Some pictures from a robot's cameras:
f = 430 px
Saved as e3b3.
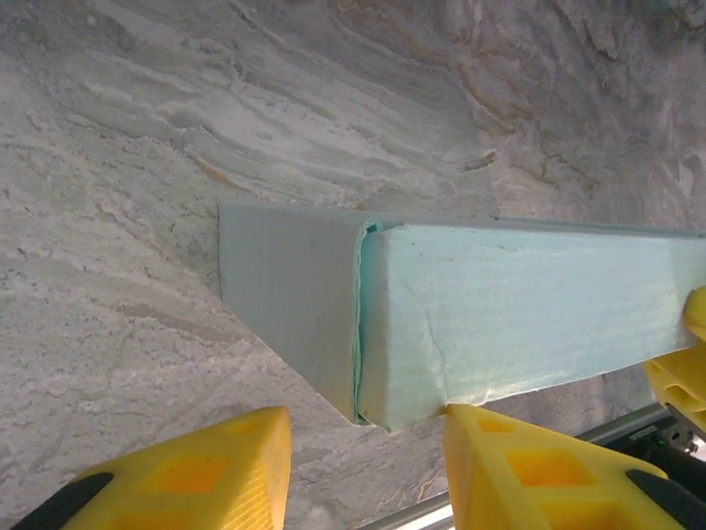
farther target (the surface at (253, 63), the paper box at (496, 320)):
the surface at (253, 63)
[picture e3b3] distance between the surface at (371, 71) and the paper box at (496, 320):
132 mm
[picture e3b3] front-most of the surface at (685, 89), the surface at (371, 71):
the surface at (371, 71)
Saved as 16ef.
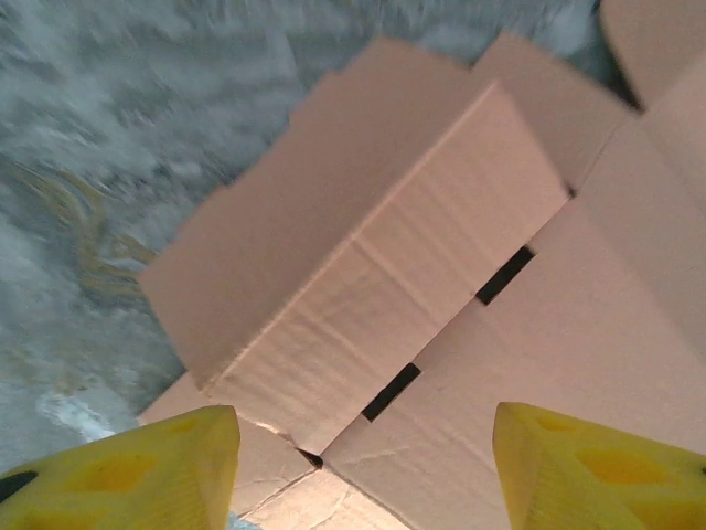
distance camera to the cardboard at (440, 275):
110 mm
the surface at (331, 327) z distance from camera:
105 mm
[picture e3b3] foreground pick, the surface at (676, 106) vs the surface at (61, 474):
the surface at (61, 474)
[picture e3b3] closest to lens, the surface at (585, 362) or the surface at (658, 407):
the surface at (585, 362)
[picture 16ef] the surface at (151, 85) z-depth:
117 mm
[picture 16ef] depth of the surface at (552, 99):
131 mm
